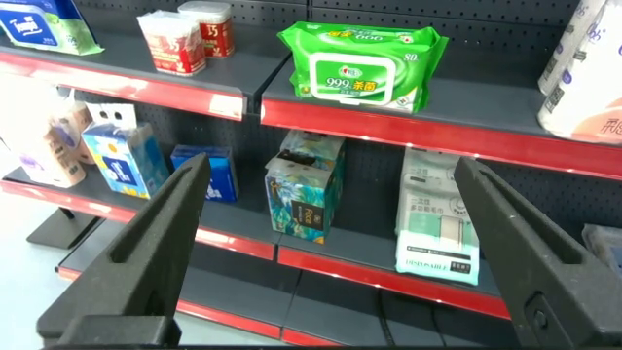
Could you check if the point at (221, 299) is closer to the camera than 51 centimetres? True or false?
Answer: False
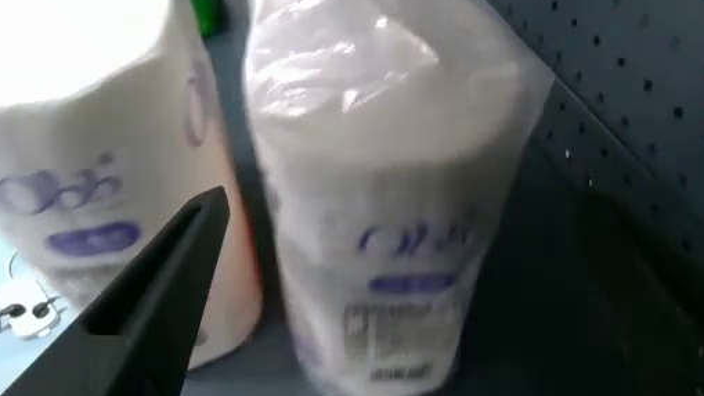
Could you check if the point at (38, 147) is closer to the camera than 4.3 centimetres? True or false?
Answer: False
